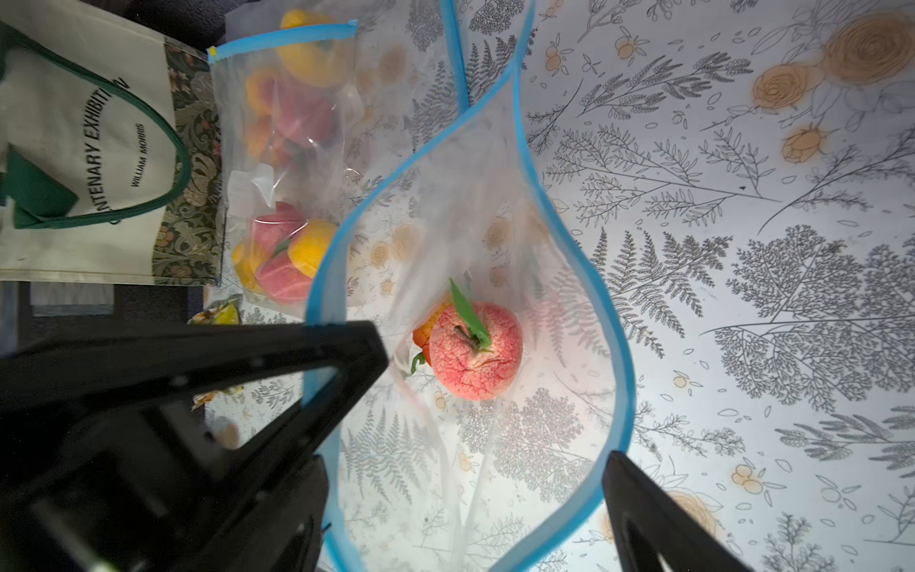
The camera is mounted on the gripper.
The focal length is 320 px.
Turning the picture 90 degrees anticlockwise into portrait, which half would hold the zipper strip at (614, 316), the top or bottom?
top
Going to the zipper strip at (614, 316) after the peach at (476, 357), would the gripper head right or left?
right
